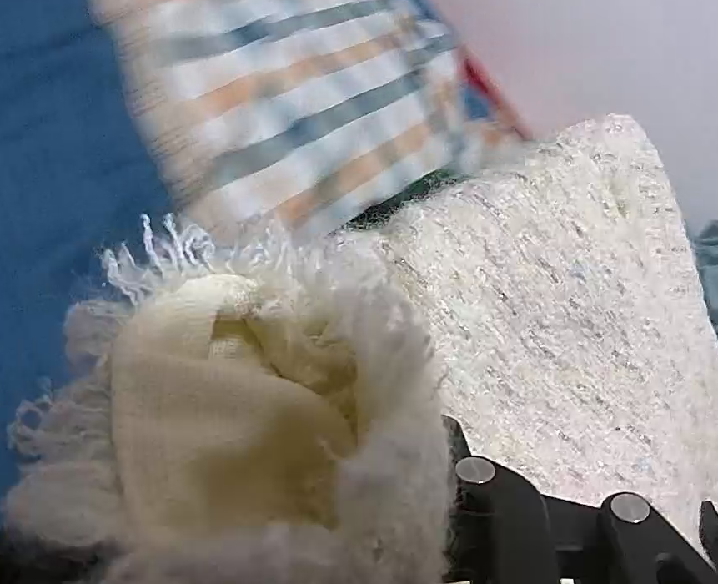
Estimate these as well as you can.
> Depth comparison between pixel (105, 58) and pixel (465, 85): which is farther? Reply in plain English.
As for pixel (105, 58) and pixel (465, 85), the farther away is pixel (465, 85).
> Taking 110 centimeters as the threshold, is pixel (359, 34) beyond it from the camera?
No
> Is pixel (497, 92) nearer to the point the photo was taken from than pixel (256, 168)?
No
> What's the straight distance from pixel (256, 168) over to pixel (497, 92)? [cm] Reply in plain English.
The Euclidean distance from pixel (256, 168) to pixel (497, 92) measures 66.7 centimeters.
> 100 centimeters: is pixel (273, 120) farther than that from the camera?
No
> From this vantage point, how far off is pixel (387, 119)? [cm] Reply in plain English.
From the lens, pixel (387, 119) is about 62.6 centimeters away.
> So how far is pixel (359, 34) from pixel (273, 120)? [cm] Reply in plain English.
The distance separating pixel (359, 34) and pixel (273, 120) is roughly 27.3 centimeters.
